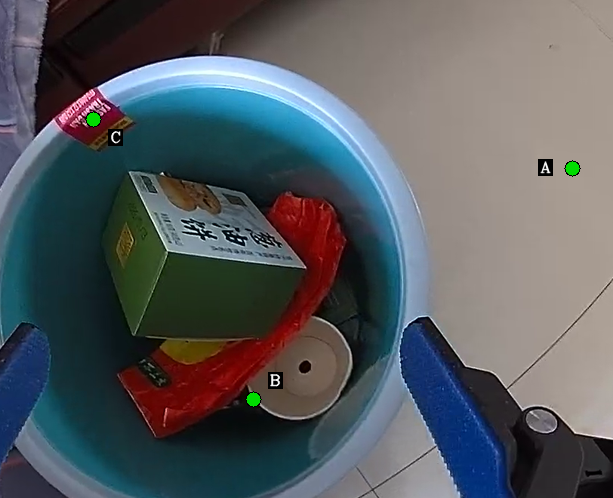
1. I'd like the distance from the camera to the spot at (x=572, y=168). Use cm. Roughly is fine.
It's roughly 62 centimetres from the lens.
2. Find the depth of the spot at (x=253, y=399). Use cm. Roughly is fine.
Depth: 31 centimetres.
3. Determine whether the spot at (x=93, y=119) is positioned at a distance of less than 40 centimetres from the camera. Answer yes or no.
Yes
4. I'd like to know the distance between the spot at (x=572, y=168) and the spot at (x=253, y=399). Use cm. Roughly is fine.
approx 58 centimetres
